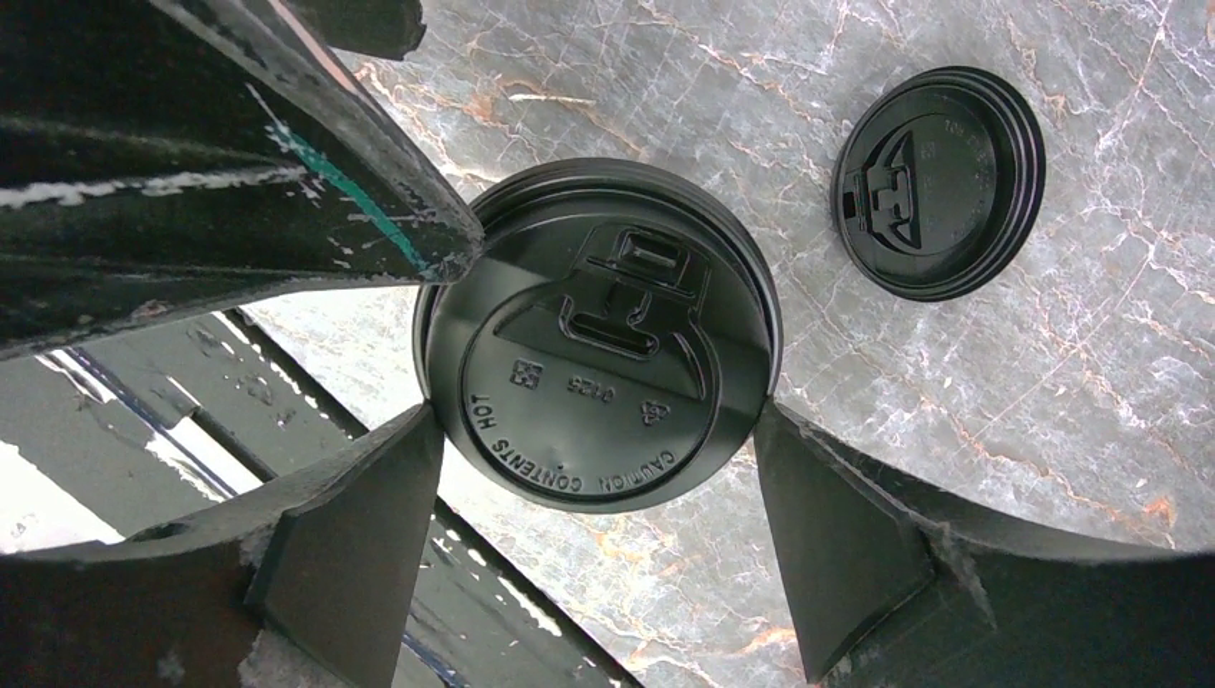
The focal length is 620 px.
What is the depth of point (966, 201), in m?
0.266
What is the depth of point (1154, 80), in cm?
26.1
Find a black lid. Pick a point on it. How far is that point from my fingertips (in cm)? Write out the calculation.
Where the fingertips would meet: at (597, 416), depth ≈ 15.0 cm
Black lid: at (939, 182), depth ≈ 26.2 cm
Ahead = object depth - fingertip depth = 26.2 - 15.0 = 11.2 cm
Right of the fingertips ≈ 14.4 cm
Down from the fingertips ≈ -8.6 cm
Total distance = sqrt(ahead^2 + right^2 + down^2) = sqrt(11.2^2 + 14.4^2 + (-8.6)^2) = 20.2 cm
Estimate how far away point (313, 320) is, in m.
0.270
